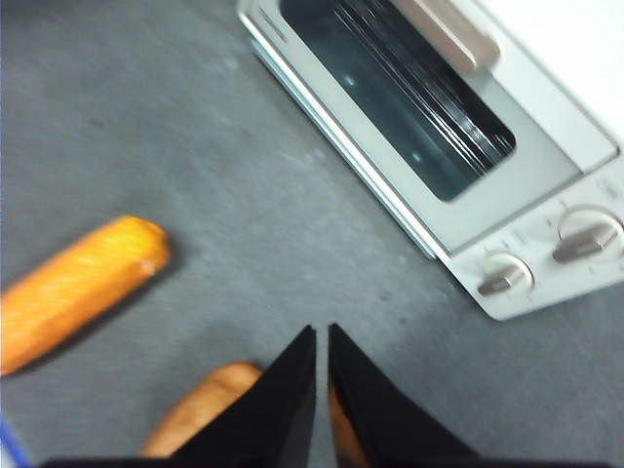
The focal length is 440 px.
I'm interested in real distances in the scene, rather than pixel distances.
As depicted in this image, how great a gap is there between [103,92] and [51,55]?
0.180 ft

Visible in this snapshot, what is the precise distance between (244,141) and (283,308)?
15.3cm

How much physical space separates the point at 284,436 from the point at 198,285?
0.27 m

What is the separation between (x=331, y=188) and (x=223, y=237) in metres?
0.11

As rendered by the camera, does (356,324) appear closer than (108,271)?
No

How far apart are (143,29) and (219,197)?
0.18 m

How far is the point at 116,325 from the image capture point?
0.986 ft

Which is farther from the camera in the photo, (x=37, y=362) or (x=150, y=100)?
(x=150, y=100)

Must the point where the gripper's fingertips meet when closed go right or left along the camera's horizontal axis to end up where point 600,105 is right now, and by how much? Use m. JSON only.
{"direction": "right", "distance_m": 0.139}

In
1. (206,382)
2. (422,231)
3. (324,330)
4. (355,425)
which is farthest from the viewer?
(422,231)

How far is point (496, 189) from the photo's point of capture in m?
0.29

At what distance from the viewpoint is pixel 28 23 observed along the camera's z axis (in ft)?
1.23

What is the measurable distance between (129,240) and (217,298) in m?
0.08

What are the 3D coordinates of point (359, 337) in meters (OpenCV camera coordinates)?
(0.032, 0.084, 0.350)

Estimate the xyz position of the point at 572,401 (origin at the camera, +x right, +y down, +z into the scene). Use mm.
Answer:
(220, 147, 384)

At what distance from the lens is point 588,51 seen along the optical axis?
0.24 metres

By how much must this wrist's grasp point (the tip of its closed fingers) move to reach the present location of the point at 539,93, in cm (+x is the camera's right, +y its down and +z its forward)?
(11.6, -10.4, 11.2)

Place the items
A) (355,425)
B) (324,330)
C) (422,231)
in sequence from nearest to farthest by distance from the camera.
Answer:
1. (355,425)
2. (324,330)
3. (422,231)

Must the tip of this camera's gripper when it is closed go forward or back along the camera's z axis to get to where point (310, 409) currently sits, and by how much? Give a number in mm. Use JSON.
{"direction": "back", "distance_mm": 22}

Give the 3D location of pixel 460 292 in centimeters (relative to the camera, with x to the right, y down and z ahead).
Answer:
(12.6, 5.3, 39.5)

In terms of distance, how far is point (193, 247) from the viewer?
33.9 cm

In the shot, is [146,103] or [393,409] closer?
[393,409]

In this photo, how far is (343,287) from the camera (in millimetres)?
363

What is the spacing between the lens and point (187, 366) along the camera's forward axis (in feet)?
1.00

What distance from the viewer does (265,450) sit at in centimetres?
6.7

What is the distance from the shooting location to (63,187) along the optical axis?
329 millimetres

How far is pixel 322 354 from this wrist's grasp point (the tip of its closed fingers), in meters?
0.22
